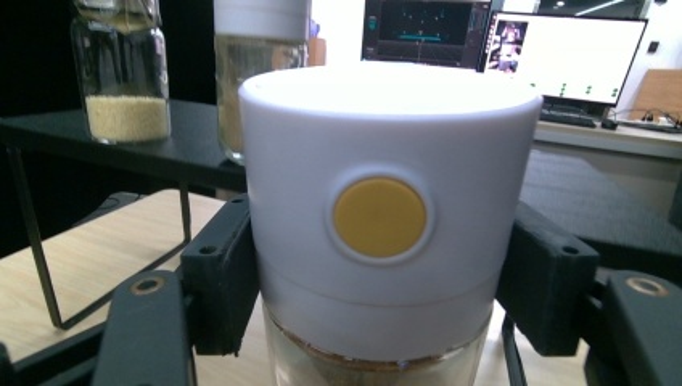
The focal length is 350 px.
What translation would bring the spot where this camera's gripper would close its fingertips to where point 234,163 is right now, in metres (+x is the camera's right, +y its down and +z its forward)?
(-0.082, -0.026, 0.130)

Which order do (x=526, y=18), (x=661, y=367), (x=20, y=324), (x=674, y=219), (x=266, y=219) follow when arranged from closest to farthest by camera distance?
(x=661, y=367)
(x=266, y=219)
(x=20, y=324)
(x=674, y=219)
(x=526, y=18)

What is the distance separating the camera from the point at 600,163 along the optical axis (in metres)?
1.370

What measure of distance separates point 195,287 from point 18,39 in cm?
153.8

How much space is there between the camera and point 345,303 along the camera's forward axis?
6.5cm

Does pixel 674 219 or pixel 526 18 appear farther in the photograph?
pixel 526 18

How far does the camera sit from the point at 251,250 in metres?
0.083

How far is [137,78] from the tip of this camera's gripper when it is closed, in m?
0.225

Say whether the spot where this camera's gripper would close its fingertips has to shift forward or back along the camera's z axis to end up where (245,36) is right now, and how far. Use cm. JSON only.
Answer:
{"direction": "forward", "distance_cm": 8.6}

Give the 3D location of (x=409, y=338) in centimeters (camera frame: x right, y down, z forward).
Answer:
(1.4, 2.9, 6.8)

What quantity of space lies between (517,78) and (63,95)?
6.125 feet

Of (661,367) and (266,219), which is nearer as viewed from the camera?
(661,367)

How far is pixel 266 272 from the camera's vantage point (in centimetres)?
7.6

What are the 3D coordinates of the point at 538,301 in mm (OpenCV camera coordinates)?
(41, 23, 72)

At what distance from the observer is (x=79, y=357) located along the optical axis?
0.060 metres

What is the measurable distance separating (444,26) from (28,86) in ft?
5.580

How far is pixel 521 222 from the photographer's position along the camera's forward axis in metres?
0.079

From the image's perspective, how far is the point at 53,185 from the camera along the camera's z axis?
1.278 m

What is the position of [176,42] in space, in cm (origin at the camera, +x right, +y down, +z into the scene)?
(-65.2, -59.4, 138.4)

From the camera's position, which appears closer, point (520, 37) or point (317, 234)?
point (317, 234)

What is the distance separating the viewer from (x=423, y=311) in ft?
0.216

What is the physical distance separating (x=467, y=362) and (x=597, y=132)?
5.298ft

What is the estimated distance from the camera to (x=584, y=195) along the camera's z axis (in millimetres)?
239

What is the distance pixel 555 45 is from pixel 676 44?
332.9 centimetres

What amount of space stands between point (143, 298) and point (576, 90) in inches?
74.21

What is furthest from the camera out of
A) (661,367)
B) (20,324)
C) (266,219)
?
(20,324)

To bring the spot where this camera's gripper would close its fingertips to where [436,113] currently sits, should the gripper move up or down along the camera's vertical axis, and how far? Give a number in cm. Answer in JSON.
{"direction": "up", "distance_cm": 1.8}
